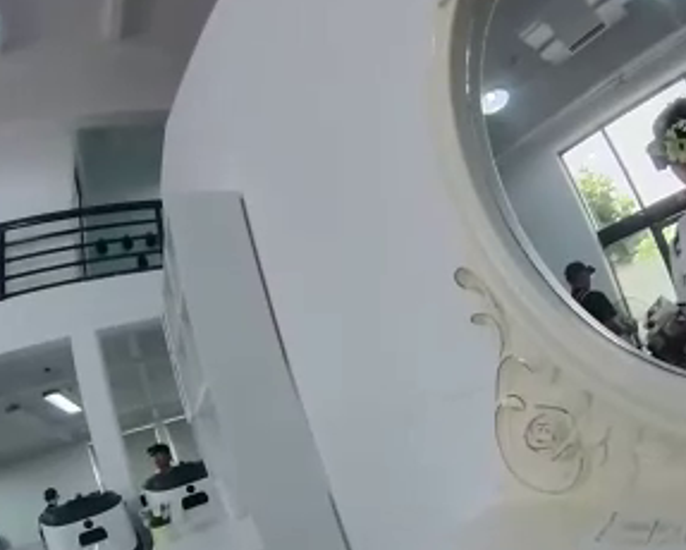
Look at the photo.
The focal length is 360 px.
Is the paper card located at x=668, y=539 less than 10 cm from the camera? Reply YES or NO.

NO

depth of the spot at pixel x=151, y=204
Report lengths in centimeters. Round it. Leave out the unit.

374

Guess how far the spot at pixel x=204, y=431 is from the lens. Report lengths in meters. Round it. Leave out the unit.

1.47

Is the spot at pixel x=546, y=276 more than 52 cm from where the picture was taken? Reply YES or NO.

NO

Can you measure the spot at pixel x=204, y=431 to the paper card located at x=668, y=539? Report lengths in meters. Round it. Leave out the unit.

1.65

